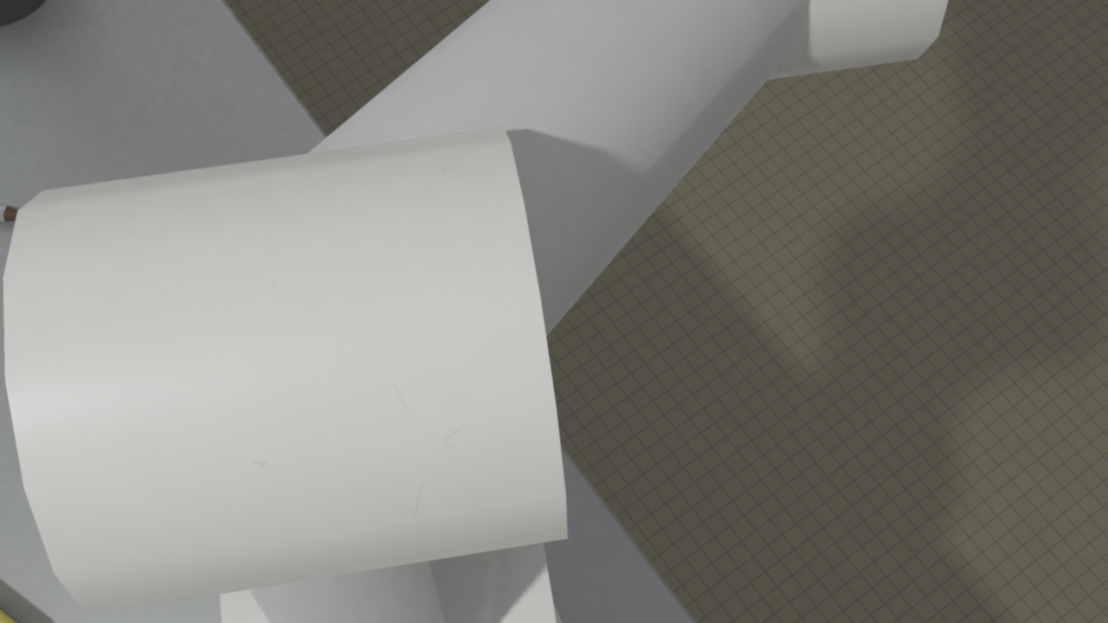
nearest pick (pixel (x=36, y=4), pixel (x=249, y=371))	pixel (x=249, y=371)
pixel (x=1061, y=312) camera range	154.8 cm
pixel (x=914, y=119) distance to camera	164.1 cm
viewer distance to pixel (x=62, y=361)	29.5 cm
